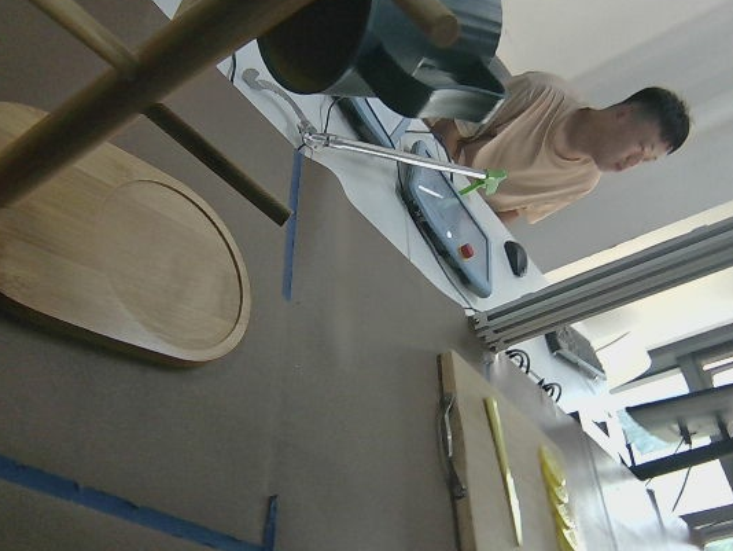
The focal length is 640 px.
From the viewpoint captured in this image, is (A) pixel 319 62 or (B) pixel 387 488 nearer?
(A) pixel 319 62

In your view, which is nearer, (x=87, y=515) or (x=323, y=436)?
(x=87, y=515)

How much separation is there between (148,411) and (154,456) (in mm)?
26

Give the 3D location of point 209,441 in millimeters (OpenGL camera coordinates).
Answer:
(-98, -104, -403)

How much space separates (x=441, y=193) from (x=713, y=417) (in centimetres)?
82.0

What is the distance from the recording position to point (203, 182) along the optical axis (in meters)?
0.505

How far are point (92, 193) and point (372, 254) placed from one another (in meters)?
0.363

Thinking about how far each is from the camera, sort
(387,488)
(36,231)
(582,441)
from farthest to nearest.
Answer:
(582,441) > (387,488) > (36,231)

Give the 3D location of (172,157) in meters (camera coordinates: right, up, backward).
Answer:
(-0.146, 0.089, -0.482)

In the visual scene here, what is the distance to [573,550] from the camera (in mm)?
802

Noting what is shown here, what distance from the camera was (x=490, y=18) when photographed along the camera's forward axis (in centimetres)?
30.7

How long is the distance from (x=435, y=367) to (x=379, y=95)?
489mm

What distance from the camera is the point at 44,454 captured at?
0.312 meters

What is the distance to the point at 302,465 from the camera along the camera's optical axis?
46.9cm

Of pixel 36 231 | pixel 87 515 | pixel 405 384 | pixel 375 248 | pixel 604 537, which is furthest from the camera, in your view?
pixel 604 537

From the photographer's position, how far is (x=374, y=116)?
110.7cm

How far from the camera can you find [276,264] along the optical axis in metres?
0.545

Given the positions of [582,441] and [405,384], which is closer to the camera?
[405,384]

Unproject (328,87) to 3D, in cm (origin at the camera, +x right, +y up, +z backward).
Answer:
(-1.7, 8.4, -28.6)

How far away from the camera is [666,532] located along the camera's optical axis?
1.384 m

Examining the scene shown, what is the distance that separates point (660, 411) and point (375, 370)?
3.518 feet

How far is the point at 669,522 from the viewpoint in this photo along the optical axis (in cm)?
145.4

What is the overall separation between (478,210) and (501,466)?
0.928 metres
